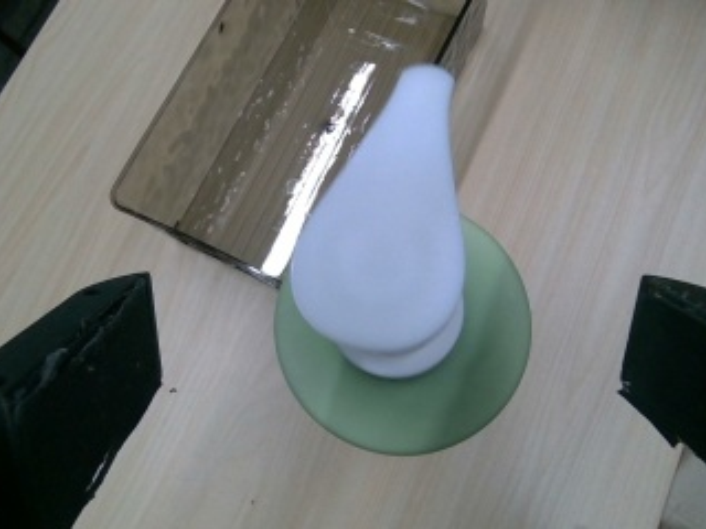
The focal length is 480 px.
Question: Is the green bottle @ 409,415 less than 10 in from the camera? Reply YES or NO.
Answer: YES

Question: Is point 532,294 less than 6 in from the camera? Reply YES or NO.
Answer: NO

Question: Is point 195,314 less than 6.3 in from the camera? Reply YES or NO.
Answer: NO

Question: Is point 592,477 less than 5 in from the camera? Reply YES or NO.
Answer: NO

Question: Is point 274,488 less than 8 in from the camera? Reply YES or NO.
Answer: NO

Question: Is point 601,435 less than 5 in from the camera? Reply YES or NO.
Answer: NO

